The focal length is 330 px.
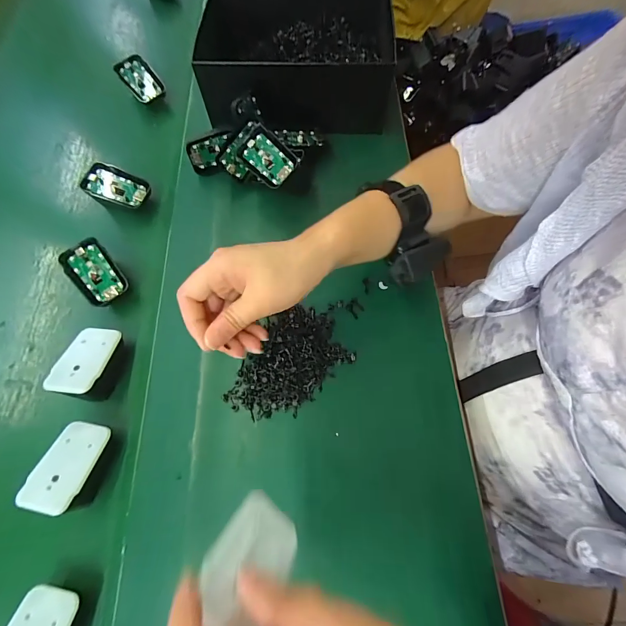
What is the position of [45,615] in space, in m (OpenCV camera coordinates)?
(-0.194, 0.219, 0.237)

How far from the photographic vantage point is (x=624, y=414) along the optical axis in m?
0.183

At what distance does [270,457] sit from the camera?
0.968 ft

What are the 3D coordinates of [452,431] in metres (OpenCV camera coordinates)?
(0.123, 0.106, 0.290)

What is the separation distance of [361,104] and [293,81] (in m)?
0.086

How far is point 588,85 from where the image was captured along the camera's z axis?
20.4 cm

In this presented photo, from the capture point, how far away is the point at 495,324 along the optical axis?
0.353m

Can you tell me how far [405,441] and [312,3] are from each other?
1.857 ft

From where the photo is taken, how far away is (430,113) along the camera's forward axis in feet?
2.236

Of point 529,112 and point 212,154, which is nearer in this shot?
point 529,112

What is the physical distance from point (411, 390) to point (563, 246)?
0.548 ft

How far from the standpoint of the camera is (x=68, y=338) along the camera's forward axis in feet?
1.154

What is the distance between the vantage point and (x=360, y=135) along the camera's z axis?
1.481ft

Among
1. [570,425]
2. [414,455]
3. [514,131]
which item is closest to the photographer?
[570,425]

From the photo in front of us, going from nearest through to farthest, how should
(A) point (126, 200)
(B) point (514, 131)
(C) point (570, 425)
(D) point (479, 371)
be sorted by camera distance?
(C) point (570, 425), (B) point (514, 131), (D) point (479, 371), (A) point (126, 200)

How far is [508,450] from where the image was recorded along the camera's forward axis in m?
0.310

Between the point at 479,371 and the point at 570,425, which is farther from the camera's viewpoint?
the point at 479,371

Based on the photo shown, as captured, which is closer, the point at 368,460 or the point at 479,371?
the point at 368,460

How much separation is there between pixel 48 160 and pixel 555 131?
1.646 meters

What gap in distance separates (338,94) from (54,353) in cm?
43.0

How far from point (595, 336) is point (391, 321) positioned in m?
0.171

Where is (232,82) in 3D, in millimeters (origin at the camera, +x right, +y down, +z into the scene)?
(-93, -265, 388)

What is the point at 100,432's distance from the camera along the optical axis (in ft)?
0.955
